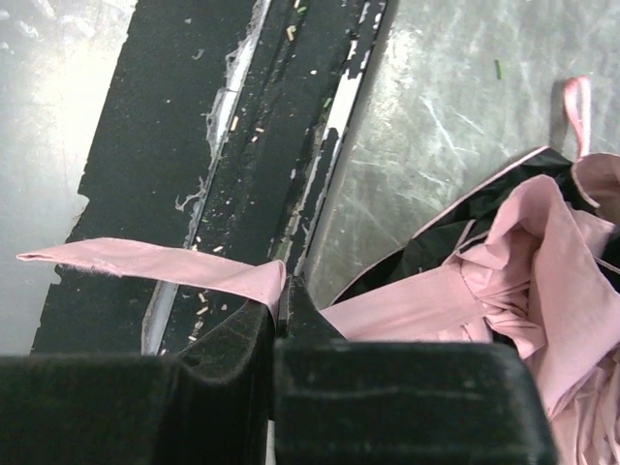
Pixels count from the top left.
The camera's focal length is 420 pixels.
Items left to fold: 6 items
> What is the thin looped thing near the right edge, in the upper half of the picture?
It is a small loop of pink fabric.
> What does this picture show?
A dark gripper holds a strip of pink fabric attached to a bunched pink and black cloth item, above a scuffed metal surface with a worn black band across it.
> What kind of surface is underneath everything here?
It is a scratched, grey metal surface with a worn black strip running across it.
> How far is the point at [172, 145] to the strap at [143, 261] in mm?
57
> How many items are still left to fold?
There are 6 items left to fold.
